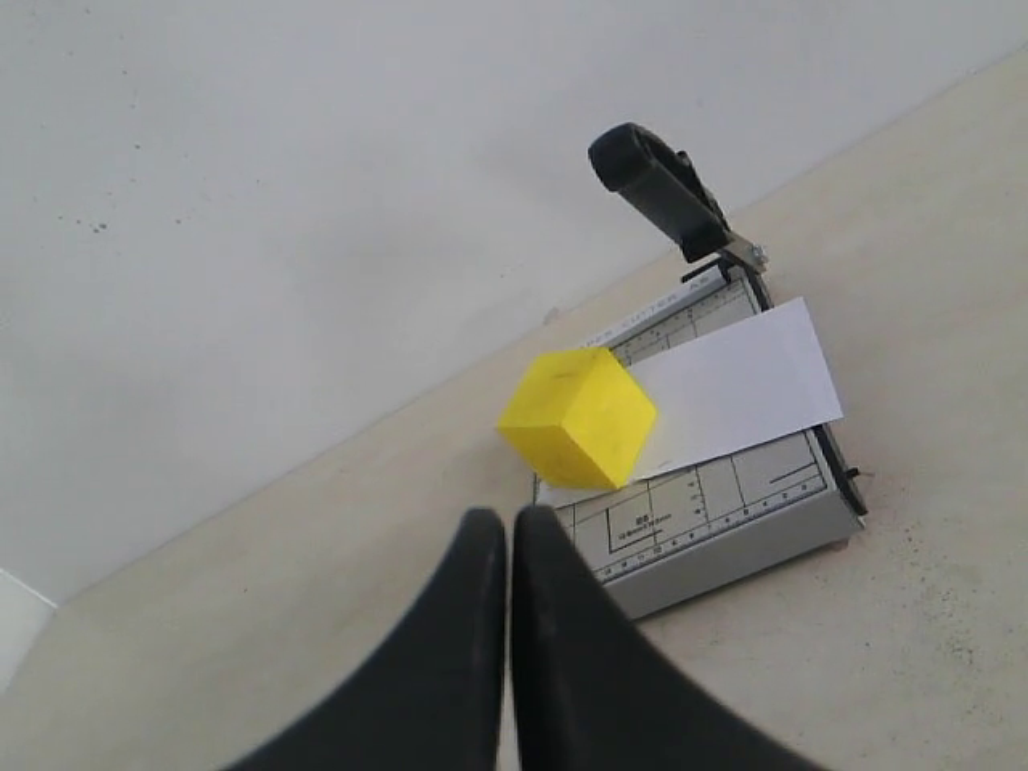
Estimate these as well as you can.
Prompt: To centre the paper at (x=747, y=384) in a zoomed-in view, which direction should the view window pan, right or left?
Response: right

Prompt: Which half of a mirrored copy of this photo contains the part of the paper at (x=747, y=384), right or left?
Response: left

